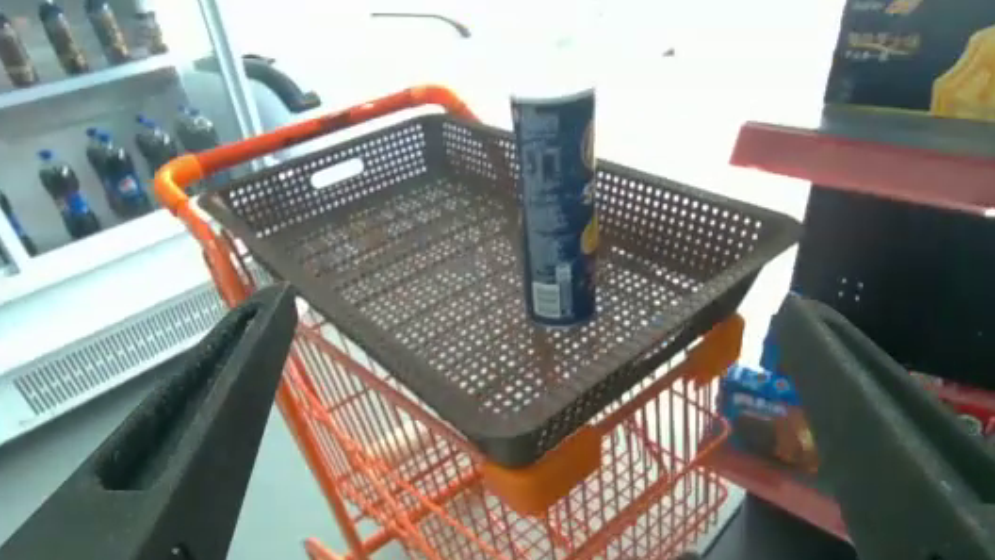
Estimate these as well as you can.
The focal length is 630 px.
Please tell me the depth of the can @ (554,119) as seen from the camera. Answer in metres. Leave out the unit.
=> 0.439
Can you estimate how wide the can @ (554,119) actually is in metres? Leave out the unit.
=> 0.058
